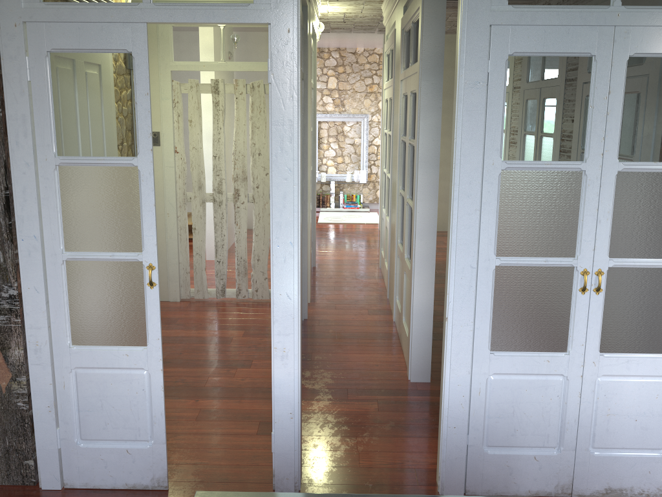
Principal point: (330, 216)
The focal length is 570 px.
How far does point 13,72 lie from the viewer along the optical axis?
2.44 meters

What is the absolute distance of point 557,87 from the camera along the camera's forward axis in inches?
96.0

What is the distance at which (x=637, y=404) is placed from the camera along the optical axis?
268 cm

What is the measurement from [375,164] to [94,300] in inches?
338

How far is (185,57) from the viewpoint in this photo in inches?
340

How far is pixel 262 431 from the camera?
10.9 feet

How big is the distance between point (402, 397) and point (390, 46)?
361cm

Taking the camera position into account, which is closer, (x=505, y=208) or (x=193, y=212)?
(x=505, y=208)

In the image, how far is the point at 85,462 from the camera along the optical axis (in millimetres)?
2768

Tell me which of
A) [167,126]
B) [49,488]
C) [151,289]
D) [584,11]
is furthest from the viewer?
[167,126]

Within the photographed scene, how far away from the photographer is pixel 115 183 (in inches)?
100.0

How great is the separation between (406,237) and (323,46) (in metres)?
6.83

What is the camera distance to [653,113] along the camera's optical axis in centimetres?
245

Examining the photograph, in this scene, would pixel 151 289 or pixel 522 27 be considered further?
pixel 151 289

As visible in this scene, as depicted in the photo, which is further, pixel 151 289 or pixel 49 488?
pixel 49 488

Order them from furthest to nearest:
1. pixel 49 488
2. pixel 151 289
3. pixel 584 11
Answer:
1. pixel 49 488
2. pixel 151 289
3. pixel 584 11

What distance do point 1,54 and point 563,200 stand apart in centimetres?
251

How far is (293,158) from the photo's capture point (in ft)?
8.14

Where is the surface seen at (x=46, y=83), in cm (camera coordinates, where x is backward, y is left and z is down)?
(-245, 122, -57)

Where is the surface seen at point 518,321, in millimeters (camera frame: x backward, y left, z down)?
(-2626, -859, 483)

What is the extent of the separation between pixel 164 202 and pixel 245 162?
864 mm

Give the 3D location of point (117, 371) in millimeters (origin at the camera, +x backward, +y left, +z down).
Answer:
(-2697, 1004, 731)

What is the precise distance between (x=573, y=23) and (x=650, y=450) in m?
2.01
